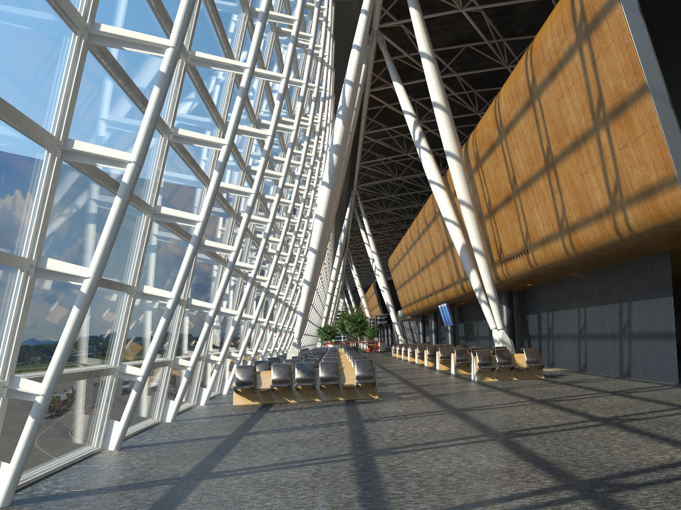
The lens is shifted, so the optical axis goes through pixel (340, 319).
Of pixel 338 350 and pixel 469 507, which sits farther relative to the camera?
pixel 338 350

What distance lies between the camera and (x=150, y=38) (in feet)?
17.8

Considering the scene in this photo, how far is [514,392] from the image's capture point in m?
13.0

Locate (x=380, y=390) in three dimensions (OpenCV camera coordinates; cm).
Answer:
(104, 185, 1513)

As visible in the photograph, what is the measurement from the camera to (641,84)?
9.84 m

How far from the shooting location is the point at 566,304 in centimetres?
1932

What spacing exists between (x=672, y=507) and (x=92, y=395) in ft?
21.2

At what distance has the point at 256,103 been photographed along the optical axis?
533 inches

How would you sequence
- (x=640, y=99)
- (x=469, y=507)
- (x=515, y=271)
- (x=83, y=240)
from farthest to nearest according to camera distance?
(x=515, y=271), (x=640, y=99), (x=83, y=240), (x=469, y=507)

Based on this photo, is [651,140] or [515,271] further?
[515,271]

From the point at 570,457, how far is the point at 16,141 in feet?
19.8

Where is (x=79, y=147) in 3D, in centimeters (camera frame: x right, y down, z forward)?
(-240, -158, 539)

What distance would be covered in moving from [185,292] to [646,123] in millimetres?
8587

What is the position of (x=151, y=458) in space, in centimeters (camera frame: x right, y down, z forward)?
(-232, 172, 721)

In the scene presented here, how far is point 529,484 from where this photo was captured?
5.18 m

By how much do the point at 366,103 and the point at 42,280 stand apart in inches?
1176

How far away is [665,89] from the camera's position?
9742 mm

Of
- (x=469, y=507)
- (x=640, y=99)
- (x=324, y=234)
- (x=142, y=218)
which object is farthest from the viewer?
(x=324, y=234)

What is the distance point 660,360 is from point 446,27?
23280 mm

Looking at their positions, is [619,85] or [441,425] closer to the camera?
[441,425]

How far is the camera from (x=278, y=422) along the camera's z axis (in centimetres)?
991

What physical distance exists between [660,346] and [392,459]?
10.2m

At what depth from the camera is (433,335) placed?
42238 mm
